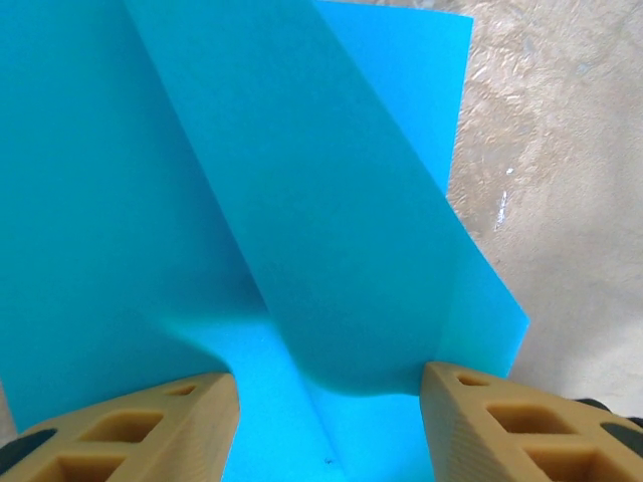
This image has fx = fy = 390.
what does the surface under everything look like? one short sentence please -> it's a greyish-brown, rough and mottled surface, a bit like concrete.
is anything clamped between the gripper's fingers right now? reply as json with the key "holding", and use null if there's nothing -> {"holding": null}
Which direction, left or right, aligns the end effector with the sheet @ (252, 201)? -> Left.
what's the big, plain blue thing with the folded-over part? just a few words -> a folded blue sheet
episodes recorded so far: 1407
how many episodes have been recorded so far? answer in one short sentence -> 1407 episodes have been recorded so far.
